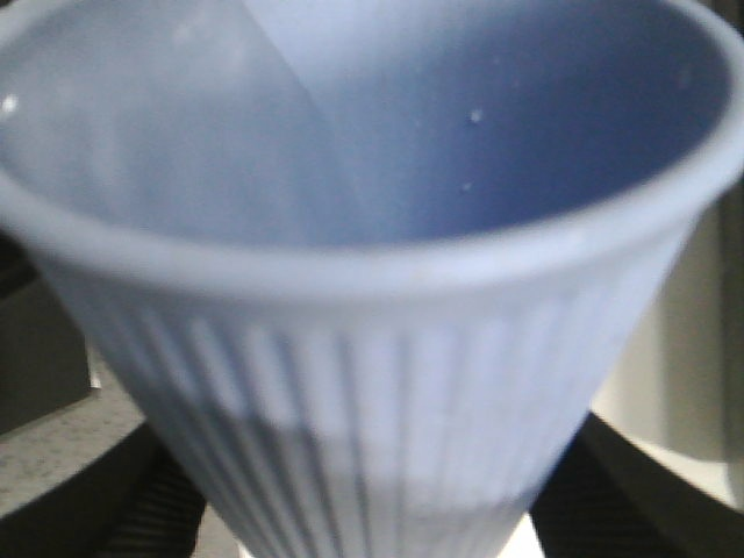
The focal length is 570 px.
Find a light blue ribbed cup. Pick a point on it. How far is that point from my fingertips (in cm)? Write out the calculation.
Where the fingertips would meet: at (379, 421), depth: about 11.7 cm
Light blue ribbed cup: at (363, 238), depth: about 12.6 cm
Forward = object depth - fingertip depth = 12.6 - 11.7 = 0.9 cm
Right of the fingertips: about -0.4 cm
Down from the fingertips: about -3.8 cm
Straight-line distance = sqrt(forward^2 + right^2 + down^2) = sqrt(0.9^2 + (-0.4)^2 + (-3.8)^2) = 3.9 cm
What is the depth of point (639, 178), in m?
0.075
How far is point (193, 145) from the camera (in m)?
0.096
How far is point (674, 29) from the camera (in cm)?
6.9
